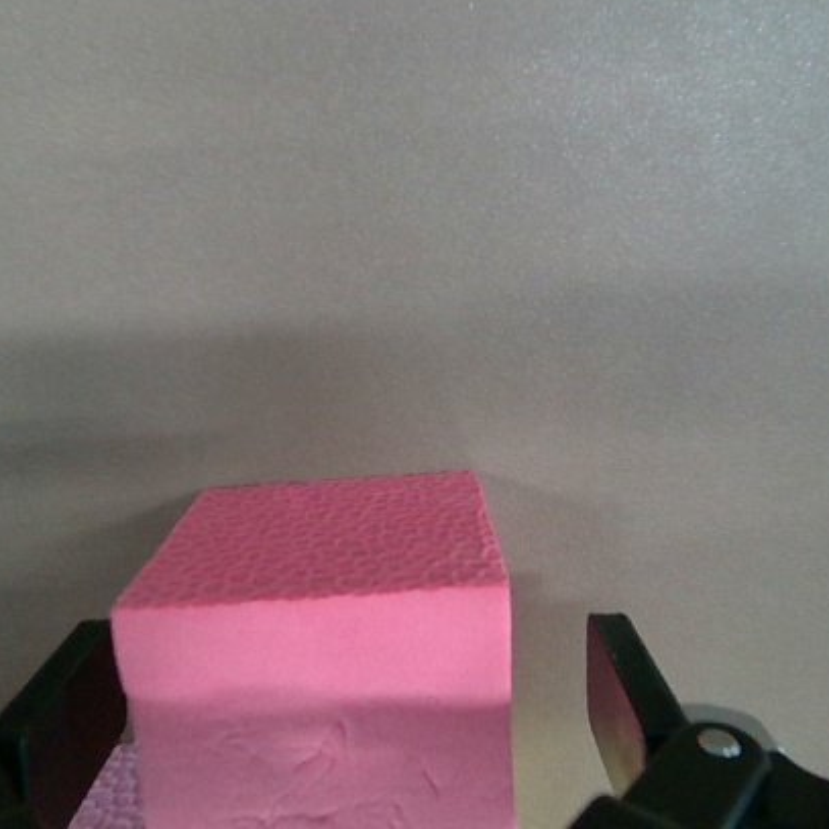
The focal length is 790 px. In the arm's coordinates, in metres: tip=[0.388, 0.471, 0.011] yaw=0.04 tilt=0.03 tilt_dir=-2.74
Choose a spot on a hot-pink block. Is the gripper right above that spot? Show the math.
Hot-pink block: pixel (322, 636)
Where the gripper would land: (356, 630)
Offset right in the picture ≈ 0.000 m
Offset up in the picture ≈ 0.023 m
Picture right, in the arm's axes = (cos(yaw), sin(yaw)) = (cos(0.04), sin(0.04)) = (0.999, 0.040)
Picture up, in the arm's axes = (-sin(yaw), cos(yaw)) = (-0.040, 0.999)
Move = offset right × picture right + offset up × picture up = 0.000 × (0.999, 0.040) + 0.023 × (-0.040, 0.999) = (-0.001, 0.023) m
Goal = tip + move = (0.388, 0.471) + (-0.001, 0.023) = (0.387, 0.494) m
Distance to move = √((-0.001)² + 0.023²) = 0.023 m
Lined up (within 0.02 m)? 0.023 ≥ 0.02, so no
